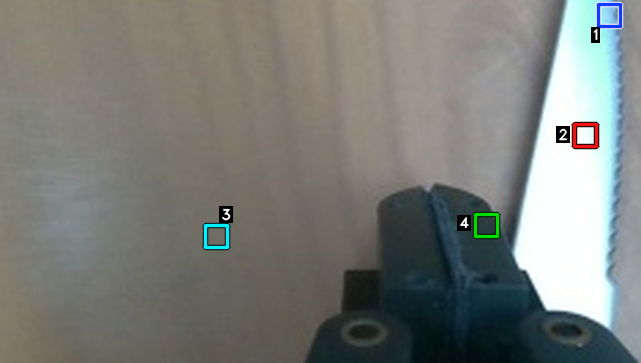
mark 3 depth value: 12.5 cm
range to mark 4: 8.6 cm
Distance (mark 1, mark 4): 6.2 cm
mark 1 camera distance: 11.8 cm
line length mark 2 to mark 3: 7.8 cm
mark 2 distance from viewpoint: 11.5 cm
